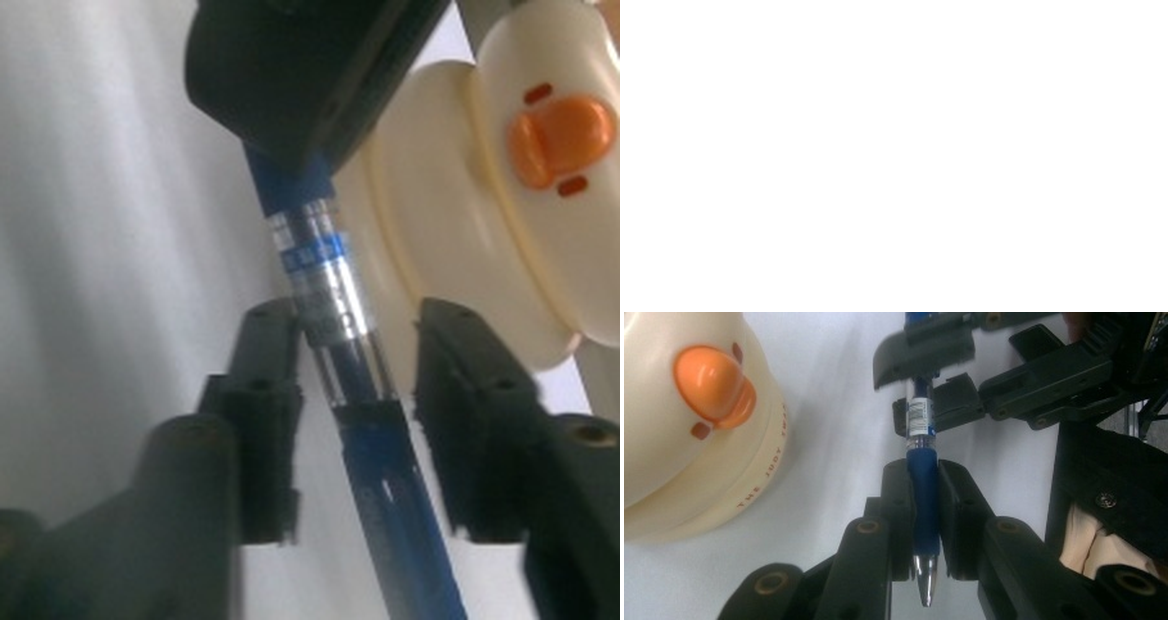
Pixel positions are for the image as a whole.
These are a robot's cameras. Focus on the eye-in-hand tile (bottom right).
From where this photo was taken, how far away is the blue pen seen at (922, 486) (meters)? A rough figure will do. Tell me briefly.
Answer: Roughly 0.09 m from the viewpoint.
I'd like the distance from the camera to the spot at (1037, 547). In meters, please. A rough figure will do. Tell me briefly.
Answer: Depth: 0.06 m.
Estimate depth: the spot at (907, 563). In meters, please. A rough figure will do. Tell me briefly.
Answer: The camera is 0.07 m from the spot at (907, 563).
Please compute the straight-line distance between the blue pen seen at (922, 486) and the spot at (809, 422). In meters, please. A rough figure will do. Tell me briefly.
Answer: Roughly 0.09 m.
Checking: how far is the spot at (885, 417) from my camera right now (meters)? A rough figure will do. Tell me briefly.
Answer: 0.17 m.
What is the direct line distance between the spot at (1037, 547) and the spot at (855, 572) (meters)? A rough figure will do. Tell me briefly.
Answer: Roughly 0.04 m.
